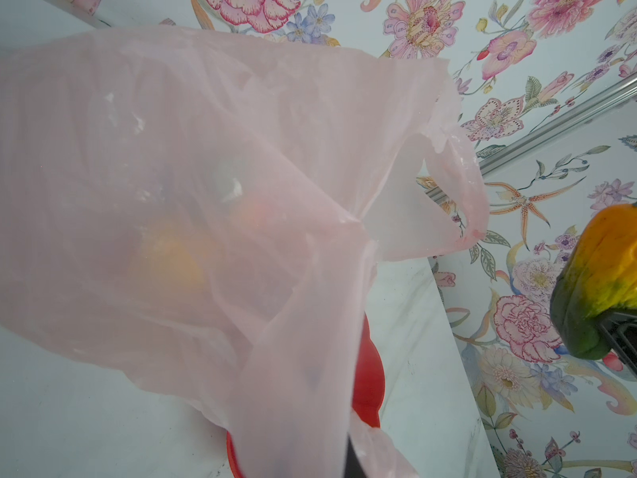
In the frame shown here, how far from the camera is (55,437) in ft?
0.635

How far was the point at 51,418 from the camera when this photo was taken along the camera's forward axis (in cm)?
19.5

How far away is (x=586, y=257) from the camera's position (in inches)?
7.24

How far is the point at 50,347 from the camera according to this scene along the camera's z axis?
0.205 m

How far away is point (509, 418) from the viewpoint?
0.688 m

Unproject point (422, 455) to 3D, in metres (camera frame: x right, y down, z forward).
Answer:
(0.177, 0.345, 0.464)

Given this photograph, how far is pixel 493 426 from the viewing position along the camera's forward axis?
0.707 meters

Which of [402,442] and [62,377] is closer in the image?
[62,377]

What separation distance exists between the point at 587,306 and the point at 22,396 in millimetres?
398

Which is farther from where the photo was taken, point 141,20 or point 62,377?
point 141,20

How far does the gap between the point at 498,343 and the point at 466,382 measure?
14.3cm

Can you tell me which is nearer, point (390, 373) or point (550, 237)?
point (390, 373)

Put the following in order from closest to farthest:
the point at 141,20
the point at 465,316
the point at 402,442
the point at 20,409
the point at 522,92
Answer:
the point at 20,409 → the point at 141,20 → the point at 402,442 → the point at 522,92 → the point at 465,316

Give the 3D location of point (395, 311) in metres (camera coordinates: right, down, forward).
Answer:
(0.164, 0.144, 0.579)

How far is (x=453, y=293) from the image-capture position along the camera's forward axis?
835 millimetres

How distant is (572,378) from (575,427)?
0.093 meters

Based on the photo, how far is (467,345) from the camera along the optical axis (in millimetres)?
782

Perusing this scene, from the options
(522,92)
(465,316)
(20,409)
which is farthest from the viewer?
(465,316)

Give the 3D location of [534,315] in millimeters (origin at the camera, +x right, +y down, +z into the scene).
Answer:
(546, 181, 689)

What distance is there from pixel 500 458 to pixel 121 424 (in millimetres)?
858

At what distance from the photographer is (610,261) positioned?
0.172 metres

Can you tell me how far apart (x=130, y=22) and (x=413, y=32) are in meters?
0.459

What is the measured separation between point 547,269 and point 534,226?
0.108m
